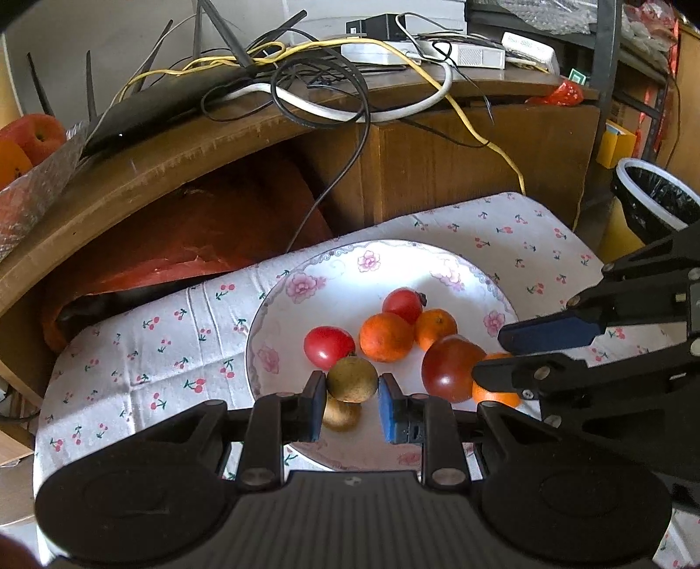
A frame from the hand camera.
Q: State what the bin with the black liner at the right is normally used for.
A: It is normally used for holding trash.
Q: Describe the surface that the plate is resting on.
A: The plate rests on a surface covered with a white cloth that has a small red cherry-like print.
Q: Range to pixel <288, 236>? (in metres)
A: ~0.362 m
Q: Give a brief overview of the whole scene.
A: A black gripper holds a small round brown object over a plate of red, orange and brown fruit-like items. Behind it, a curved wooden shelf holds electronic devices with antennas and a tangle of black, white and yellow cables. More items, including plastic wrapping and a metal rack, are visible around the edges.
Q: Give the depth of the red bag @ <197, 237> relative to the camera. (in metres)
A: ~0.274 m
